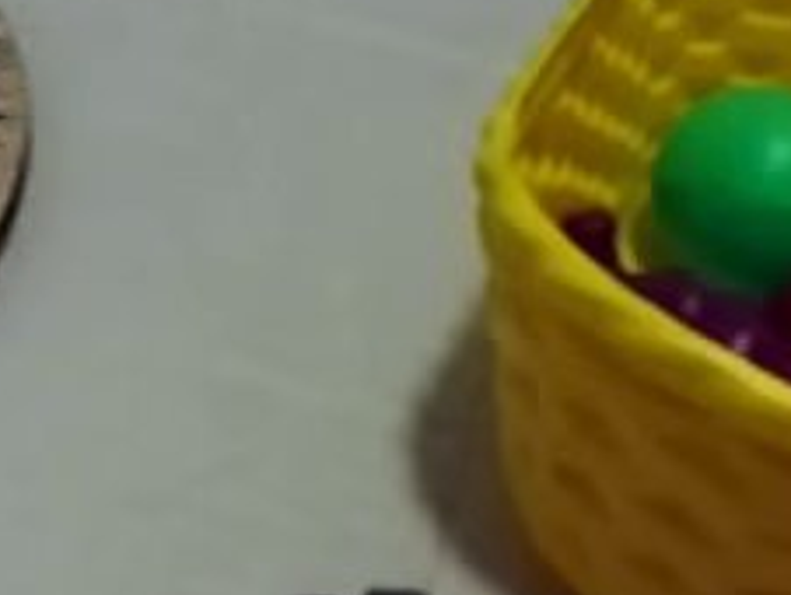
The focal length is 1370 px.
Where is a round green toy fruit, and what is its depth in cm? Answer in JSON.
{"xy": [757, 180], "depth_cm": 35.1}
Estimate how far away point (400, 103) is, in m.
0.439
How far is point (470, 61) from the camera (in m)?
0.462
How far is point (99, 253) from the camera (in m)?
0.373
